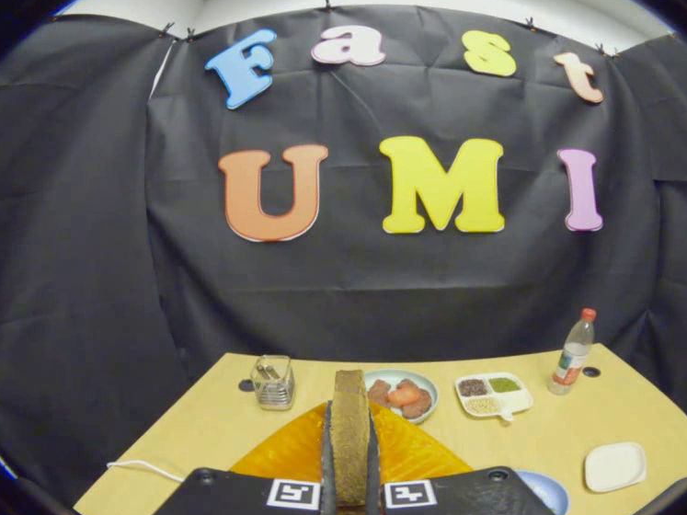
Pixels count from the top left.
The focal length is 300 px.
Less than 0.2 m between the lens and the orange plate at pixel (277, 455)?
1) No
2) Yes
2)
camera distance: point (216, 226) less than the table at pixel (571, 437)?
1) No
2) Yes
1)
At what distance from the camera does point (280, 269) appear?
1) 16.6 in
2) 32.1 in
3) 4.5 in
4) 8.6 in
2)
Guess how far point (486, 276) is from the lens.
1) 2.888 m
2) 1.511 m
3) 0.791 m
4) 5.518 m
3)
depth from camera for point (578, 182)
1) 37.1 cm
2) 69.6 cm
2)
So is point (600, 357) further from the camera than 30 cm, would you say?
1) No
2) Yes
2)
